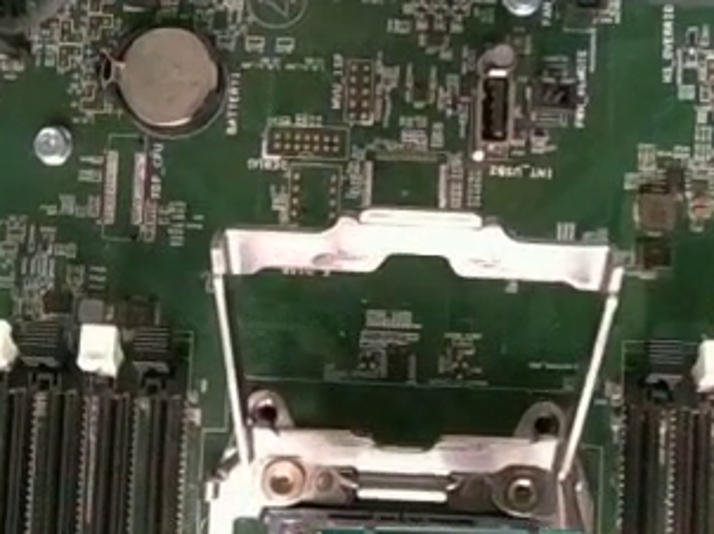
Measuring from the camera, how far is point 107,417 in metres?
0.18

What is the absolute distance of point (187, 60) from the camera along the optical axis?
7.40 inches

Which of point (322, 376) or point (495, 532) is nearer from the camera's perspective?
point (495, 532)

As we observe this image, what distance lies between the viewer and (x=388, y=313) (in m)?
0.19

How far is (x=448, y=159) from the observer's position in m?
0.19

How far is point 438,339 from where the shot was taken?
18.9 cm

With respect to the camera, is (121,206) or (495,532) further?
(121,206)

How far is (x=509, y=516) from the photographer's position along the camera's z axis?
180 mm

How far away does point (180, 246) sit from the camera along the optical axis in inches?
7.55

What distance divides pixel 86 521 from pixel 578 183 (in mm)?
119

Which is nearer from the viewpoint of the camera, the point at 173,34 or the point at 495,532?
the point at 495,532

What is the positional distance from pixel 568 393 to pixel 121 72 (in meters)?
0.11

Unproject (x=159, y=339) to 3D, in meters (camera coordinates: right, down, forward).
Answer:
(-0.037, 0.013, 0.177)

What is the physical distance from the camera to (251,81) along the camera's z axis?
0.19 m

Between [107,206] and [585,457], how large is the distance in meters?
0.11

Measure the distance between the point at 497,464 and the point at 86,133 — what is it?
0.348ft

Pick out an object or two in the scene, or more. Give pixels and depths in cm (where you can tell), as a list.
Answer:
- load plate (424, 244)
- motherboard (351, 93): 19.3 cm

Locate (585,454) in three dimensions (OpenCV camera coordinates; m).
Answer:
(0.046, 0.038, 0.186)
